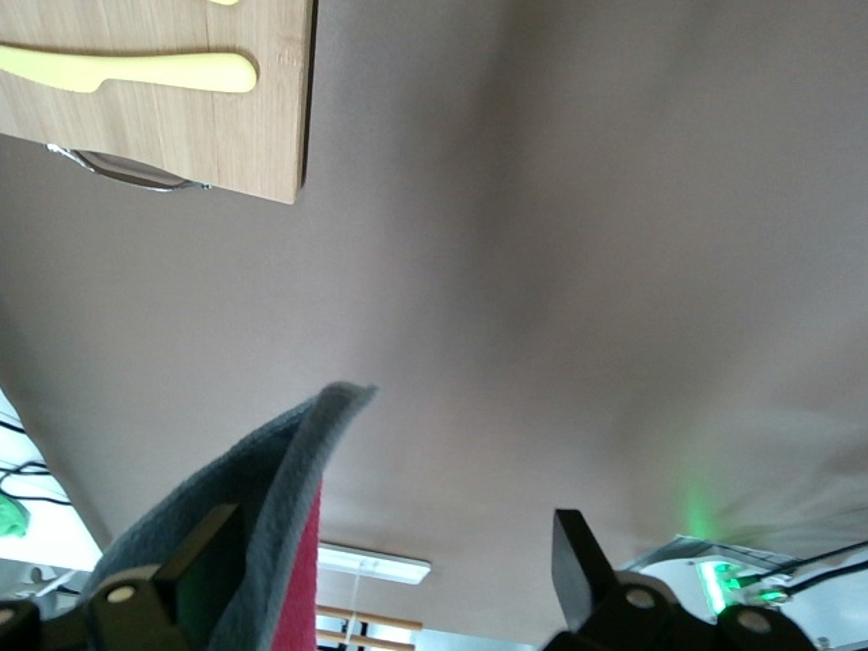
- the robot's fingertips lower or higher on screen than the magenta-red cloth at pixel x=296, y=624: higher
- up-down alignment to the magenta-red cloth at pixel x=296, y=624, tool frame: down: 39 mm
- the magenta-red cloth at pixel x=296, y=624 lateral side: left
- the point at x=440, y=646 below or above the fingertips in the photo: below
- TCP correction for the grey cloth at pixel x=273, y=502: left: 40 mm, up: 6 mm
